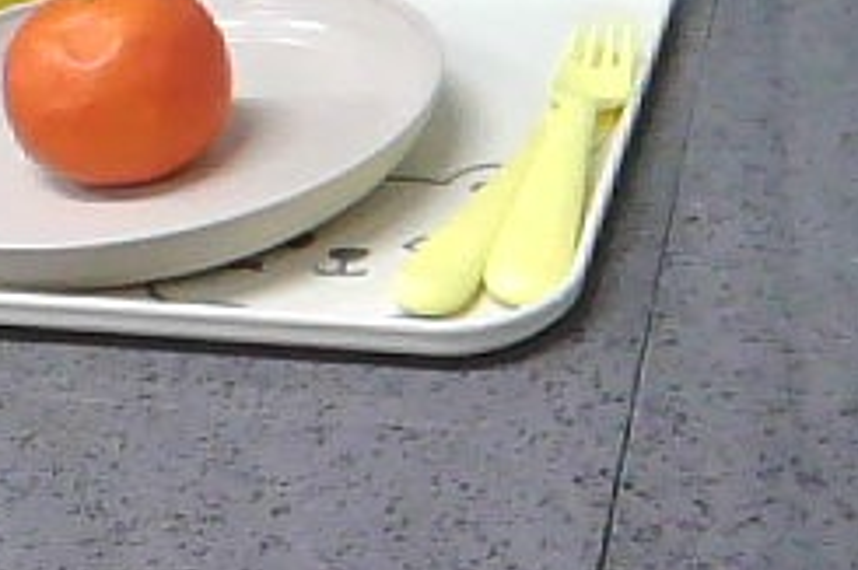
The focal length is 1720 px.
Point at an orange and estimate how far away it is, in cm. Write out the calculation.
Pixel: (117, 68)
Edge pixels: (5, 82), (229, 82)
Size in the image = 229 − 5 = 224 px
True size ≈ 6.8 cm
Distance from the camera = focal length × true size ÷ size in the image = 1720 × 6.8 ÷ 224 = 52.2 cm
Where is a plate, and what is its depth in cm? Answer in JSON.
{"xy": [337, 64], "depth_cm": 60.4}
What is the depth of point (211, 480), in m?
0.42
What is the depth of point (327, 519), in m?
0.40
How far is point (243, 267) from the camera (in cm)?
50.1
